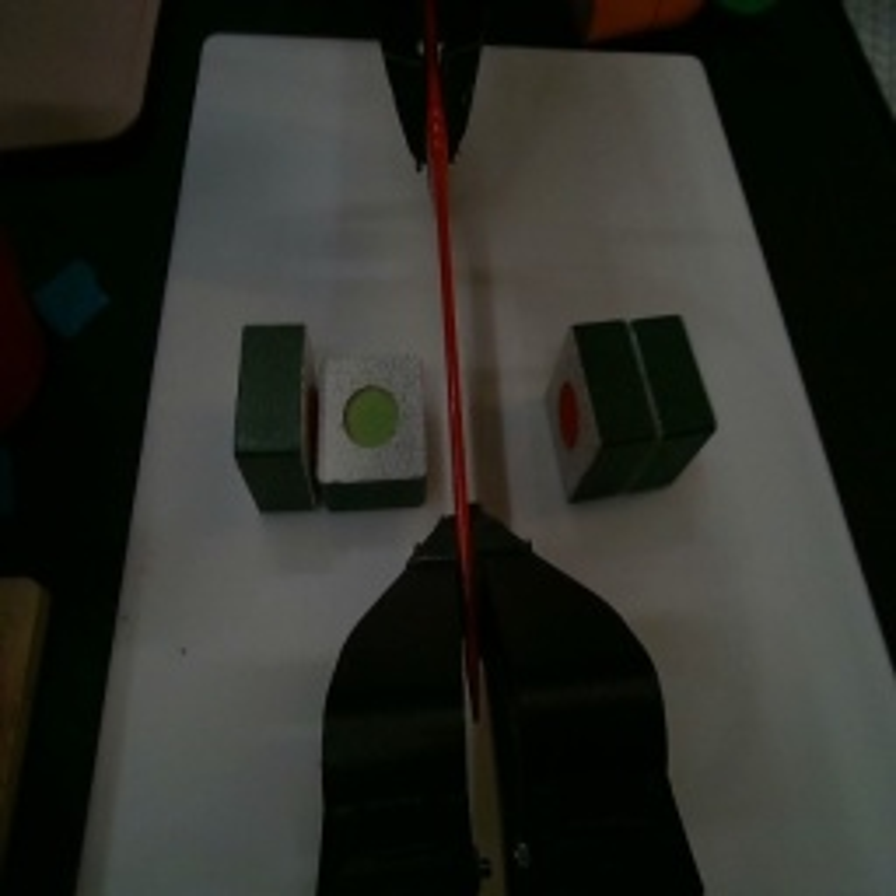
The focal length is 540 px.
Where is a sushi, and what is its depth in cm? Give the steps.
Pixel: (334, 418)
Edges: (320, 432), (425, 432)
Size in pixels = 425 - 320 = 105 px
Actual size ~ 3.1 cm
Distance from the camera = focal length * actual size / size in pixels = 540 * 3.1 / 105 = 15.9 cm
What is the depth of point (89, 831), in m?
0.145
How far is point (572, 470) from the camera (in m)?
0.176
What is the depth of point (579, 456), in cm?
17.0
